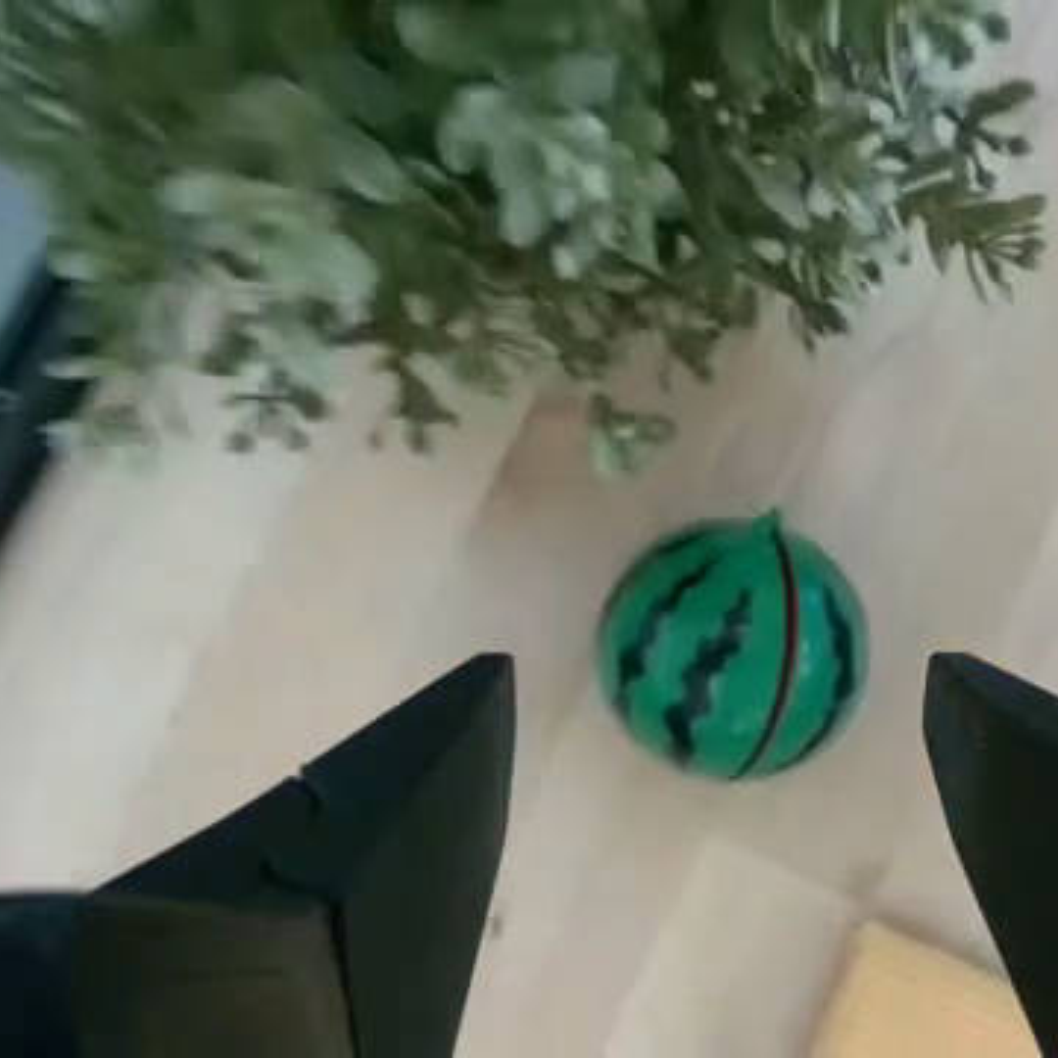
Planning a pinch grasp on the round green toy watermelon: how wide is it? I'd say 5.9 cm.
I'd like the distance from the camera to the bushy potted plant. 11.8 cm from the camera.
